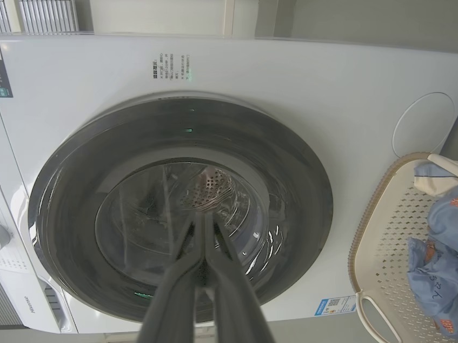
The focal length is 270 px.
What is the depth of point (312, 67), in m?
0.35
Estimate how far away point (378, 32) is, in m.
0.58
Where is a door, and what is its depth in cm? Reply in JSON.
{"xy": [79, 161], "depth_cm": 33.1}
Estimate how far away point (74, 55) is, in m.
0.32
